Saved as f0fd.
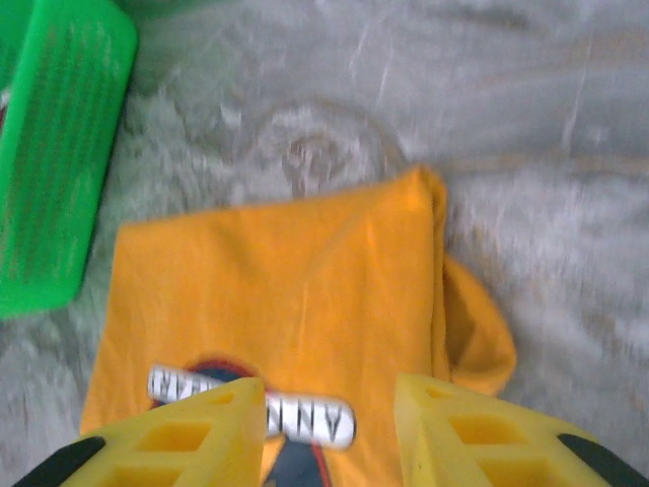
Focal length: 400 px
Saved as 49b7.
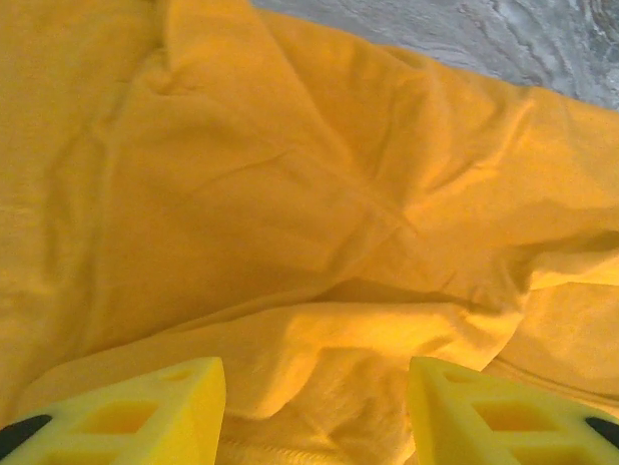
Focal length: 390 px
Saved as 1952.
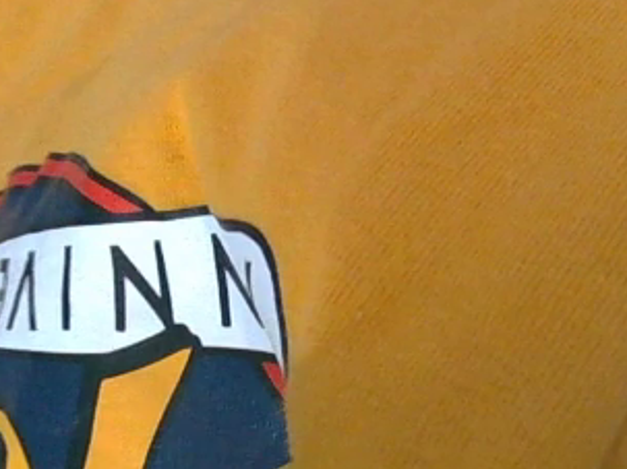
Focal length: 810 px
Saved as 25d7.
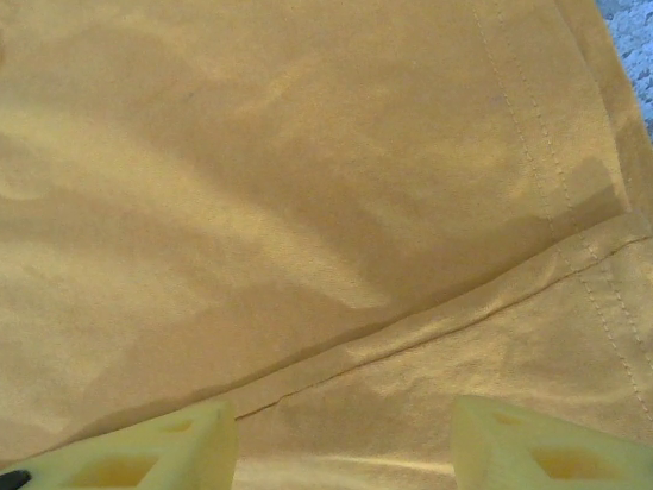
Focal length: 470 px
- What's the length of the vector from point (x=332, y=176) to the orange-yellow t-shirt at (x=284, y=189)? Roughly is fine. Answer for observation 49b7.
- Roughly 0.02 meters in a straight line.
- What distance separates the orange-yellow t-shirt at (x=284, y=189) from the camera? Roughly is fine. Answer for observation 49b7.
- The depth is 0.18 meters.
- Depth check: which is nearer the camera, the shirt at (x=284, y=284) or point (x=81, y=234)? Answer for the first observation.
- The shirt at (x=284, y=284) is closest.
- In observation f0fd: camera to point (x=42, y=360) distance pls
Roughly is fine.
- Close to 0.43 meters.
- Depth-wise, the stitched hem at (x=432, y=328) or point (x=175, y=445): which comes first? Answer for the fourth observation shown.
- Point (x=175, y=445) is the nearer one.
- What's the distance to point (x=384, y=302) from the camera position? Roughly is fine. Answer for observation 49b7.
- Around 0.18 meters.
